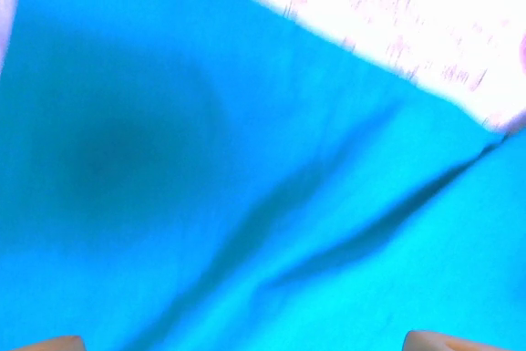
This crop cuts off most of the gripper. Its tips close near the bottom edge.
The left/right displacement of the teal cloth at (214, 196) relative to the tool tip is 0.5 in left.
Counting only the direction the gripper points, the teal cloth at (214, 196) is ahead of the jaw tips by 3.8 in.
